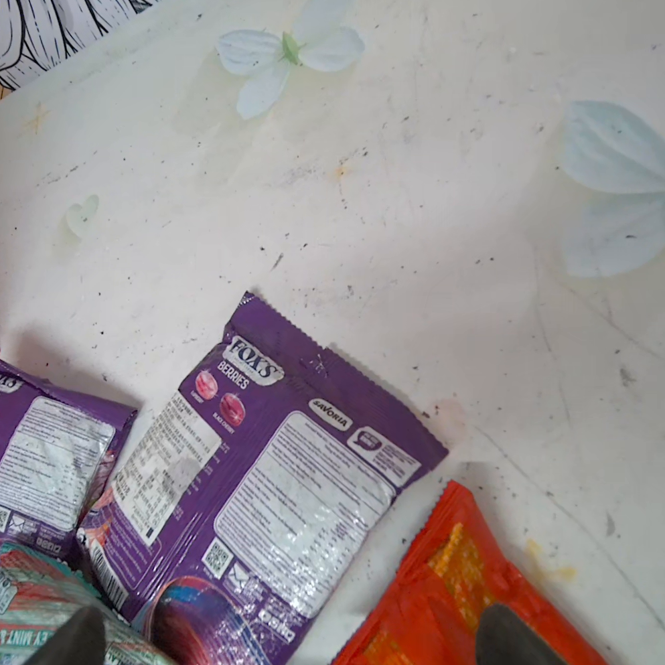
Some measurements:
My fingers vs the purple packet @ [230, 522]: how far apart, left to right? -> 0.025 m to the left
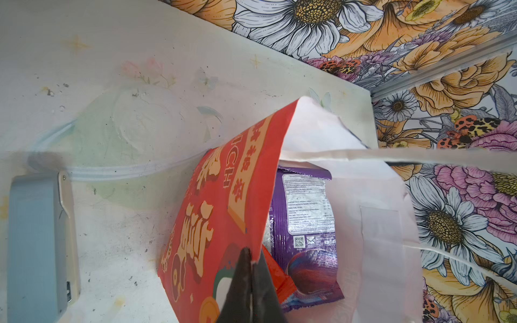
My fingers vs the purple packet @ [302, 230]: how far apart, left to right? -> 0.053 m to the right
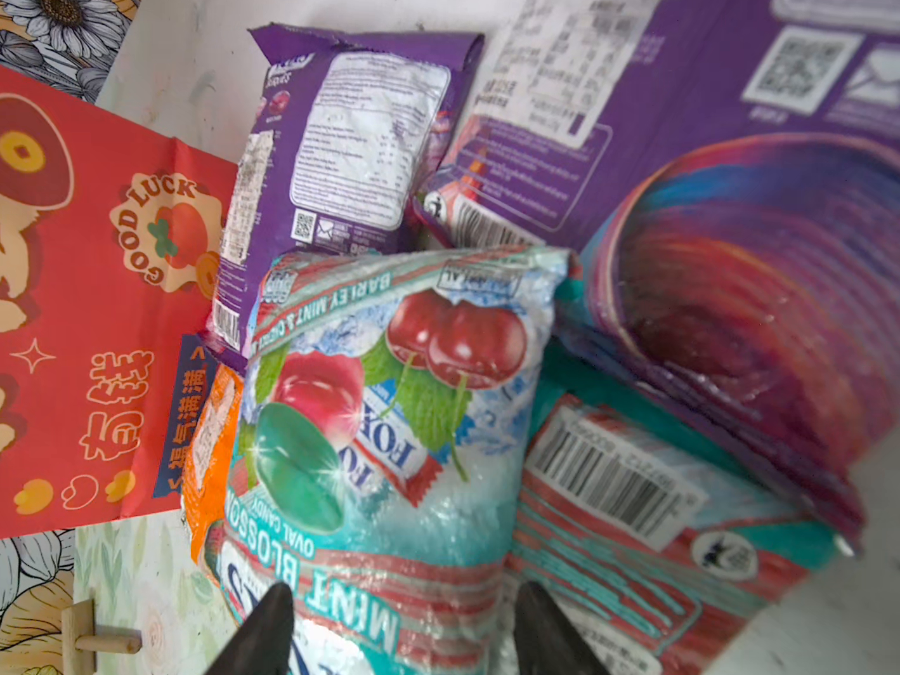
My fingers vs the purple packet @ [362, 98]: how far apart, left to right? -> 0.014 m to the left
